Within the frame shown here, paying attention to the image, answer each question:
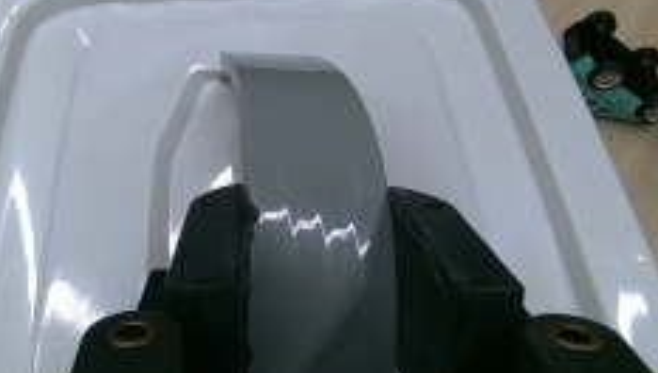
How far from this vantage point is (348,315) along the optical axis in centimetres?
9.8

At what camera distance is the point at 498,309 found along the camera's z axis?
81mm

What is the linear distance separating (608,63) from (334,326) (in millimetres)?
267

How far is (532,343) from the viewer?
0.244ft

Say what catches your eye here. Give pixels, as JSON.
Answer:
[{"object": "grey handle", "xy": [309, 193]}]

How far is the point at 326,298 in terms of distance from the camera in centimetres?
9.8

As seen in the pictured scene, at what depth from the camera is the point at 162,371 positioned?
0.208 ft

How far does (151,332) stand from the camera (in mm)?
70

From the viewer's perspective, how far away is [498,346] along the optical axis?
0.268 ft

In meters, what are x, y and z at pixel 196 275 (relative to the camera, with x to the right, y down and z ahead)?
(-0.017, 0.012, 0.079)

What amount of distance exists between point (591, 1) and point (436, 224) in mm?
349

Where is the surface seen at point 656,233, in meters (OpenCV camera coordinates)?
(0.155, 0.023, 0.308)

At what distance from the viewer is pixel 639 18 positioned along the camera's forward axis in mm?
389

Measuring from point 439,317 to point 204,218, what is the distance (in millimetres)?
39
